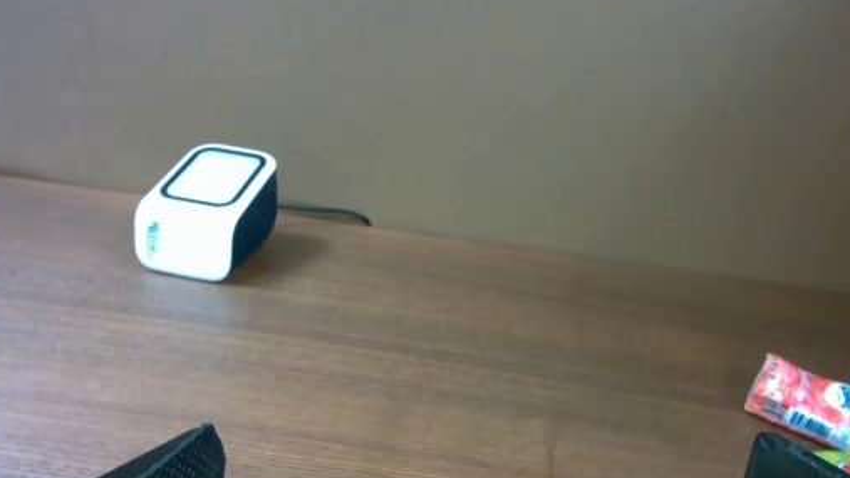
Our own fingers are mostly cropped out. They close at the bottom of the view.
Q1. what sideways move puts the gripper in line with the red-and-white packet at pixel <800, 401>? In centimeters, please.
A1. From here, 23.2 cm to the right.

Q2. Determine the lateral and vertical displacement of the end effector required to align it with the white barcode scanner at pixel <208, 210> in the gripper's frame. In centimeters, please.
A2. Shift 23.8 cm to the left and 8.4 cm down.

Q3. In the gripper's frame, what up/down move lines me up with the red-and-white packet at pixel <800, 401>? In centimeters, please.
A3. In the tool frame, the vertical correction needed to align with the red-and-white packet at pixel <800, 401> is 19.1 cm down.

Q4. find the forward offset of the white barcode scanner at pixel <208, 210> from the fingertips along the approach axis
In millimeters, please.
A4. 363 mm ahead.

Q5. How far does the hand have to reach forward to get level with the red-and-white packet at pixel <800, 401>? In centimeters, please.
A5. Approx. 24.9 cm.

